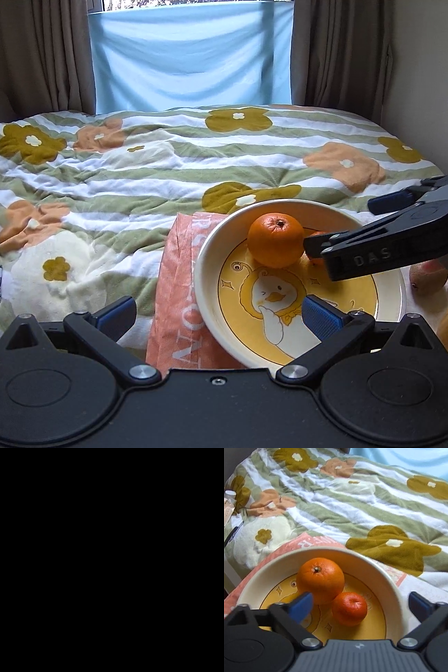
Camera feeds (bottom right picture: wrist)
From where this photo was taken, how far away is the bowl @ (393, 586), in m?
0.181 metres.
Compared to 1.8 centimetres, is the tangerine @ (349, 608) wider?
Yes.
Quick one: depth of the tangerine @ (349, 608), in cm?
16.5 centimetres.
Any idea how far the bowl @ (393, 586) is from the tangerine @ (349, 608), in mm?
53 millimetres.
